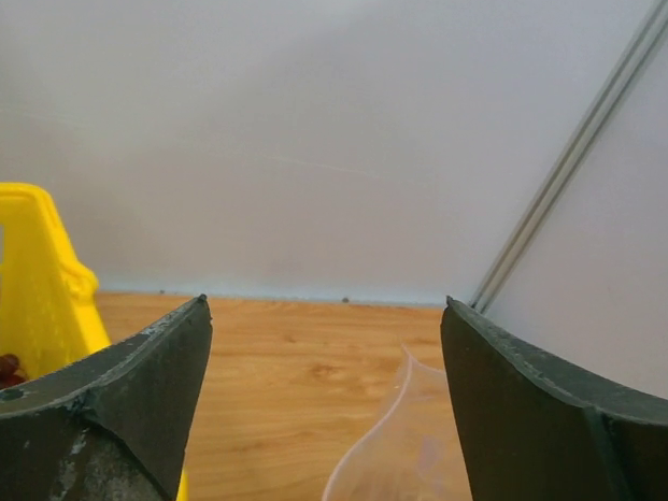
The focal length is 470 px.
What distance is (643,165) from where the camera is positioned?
70.8cm

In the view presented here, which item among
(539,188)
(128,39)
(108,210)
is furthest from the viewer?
(539,188)

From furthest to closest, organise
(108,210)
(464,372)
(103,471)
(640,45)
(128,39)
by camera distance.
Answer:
(640,45) > (108,210) > (128,39) > (464,372) > (103,471)

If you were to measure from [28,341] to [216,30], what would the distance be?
38.5 centimetres

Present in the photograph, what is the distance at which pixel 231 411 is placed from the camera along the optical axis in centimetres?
56.6

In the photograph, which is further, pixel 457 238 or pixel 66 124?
pixel 457 238

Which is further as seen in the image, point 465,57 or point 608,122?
point 608,122

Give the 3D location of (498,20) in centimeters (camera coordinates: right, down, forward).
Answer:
(22.4, -31.3, 63.3)

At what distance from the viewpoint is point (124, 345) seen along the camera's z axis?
0.333 feet

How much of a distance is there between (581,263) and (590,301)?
6.5 centimetres

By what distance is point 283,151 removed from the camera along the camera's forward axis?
0.648 m

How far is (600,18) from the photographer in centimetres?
67.7

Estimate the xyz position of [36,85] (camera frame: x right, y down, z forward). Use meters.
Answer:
(-0.330, -0.183, 0.509)

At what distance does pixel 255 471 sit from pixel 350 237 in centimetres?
39.3

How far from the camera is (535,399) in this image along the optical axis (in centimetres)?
8.3

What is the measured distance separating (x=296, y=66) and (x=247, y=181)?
170mm

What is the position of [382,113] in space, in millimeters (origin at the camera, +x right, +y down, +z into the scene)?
(69, -194, 661)

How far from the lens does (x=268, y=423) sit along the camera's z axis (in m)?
0.569

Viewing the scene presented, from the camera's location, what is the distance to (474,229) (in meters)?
0.853

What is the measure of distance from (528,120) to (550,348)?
399 mm

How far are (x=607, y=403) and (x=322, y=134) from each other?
611 mm

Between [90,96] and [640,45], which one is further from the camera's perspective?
[640,45]

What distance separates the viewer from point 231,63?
0.560 m
